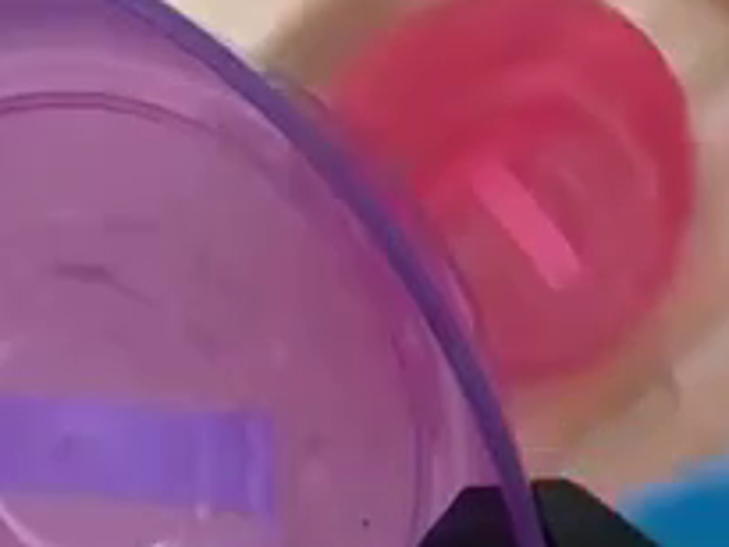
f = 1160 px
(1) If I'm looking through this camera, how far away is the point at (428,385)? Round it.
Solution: 0.12 metres
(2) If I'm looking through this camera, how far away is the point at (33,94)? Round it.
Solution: 0.13 metres
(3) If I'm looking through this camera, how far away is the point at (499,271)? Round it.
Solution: 0.36 metres
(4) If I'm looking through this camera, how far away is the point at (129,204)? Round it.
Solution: 0.13 metres
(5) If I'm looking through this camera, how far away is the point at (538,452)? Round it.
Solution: 0.34 metres
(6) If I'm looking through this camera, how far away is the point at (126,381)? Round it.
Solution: 0.14 metres
